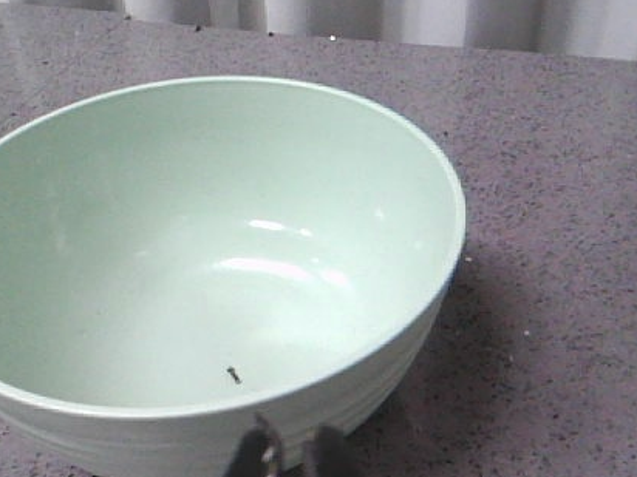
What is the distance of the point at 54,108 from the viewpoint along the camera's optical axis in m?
0.542

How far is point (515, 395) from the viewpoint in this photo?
1.053 ft

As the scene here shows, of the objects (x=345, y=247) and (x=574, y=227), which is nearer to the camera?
(x=345, y=247)

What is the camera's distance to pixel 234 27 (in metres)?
0.676

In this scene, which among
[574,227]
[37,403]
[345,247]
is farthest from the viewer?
[574,227]

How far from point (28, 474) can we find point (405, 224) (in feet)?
0.599

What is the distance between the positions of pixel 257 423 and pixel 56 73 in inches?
18.03

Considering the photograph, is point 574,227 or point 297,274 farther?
point 574,227

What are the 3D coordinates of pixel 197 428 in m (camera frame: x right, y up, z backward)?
(-0.033, -0.052, -0.205)

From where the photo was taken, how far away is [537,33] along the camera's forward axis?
61.1 cm

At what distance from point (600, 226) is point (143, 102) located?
24.5 centimetres

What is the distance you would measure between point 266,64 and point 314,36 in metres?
0.077

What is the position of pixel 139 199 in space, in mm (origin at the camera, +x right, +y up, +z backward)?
(-85, 18, -359)

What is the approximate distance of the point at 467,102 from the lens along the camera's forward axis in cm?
52.2

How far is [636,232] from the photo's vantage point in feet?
1.329

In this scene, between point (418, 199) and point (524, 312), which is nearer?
point (418, 199)

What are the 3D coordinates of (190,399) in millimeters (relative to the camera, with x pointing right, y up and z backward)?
(-54, -67, -313)

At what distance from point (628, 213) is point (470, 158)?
96 mm

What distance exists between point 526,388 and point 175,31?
1.462 ft

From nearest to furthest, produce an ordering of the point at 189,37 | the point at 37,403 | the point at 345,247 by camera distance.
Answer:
the point at 37,403
the point at 345,247
the point at 189,37

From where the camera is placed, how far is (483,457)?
0.973ft

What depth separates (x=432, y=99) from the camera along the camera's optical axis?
52.8 centimetres

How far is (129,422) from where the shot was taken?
0.200 metres
